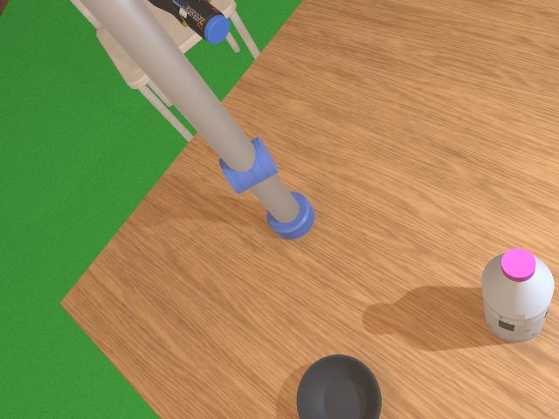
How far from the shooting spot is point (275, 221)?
0.792 meters

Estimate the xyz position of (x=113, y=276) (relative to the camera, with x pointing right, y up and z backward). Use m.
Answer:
(-0.310, -0.125, -0.916)

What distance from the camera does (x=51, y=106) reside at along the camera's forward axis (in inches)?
98.78

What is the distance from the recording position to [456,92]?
81.2 centimetres

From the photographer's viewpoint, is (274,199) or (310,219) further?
(310,219)

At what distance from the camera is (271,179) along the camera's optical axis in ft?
2.262

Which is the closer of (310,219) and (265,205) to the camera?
(265,205)

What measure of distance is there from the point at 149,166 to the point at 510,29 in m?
1.533

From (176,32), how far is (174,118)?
0.292 m

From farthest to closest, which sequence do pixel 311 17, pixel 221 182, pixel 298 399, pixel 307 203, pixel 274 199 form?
pixel 311 17 > pixel 221 182 > pixel 307 203 > pixel 274 199 > pixel 298 399

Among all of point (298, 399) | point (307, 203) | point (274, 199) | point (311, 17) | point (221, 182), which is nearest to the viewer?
point (298, 399)

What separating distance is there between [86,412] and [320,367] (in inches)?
50.20

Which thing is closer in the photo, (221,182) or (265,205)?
(265,205)

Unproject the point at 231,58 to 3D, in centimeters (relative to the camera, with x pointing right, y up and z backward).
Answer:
(-20.8, 65.9, -214.0)

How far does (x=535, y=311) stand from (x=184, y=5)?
864 mm

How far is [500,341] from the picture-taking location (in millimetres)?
624

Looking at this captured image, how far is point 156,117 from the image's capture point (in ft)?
7.079

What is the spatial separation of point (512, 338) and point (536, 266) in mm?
150

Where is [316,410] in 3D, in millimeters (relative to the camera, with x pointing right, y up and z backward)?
(50, -272, -661)

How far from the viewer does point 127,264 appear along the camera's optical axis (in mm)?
916

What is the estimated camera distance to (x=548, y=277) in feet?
1.646

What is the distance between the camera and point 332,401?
0.666 metres

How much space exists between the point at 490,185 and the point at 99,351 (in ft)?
4.848
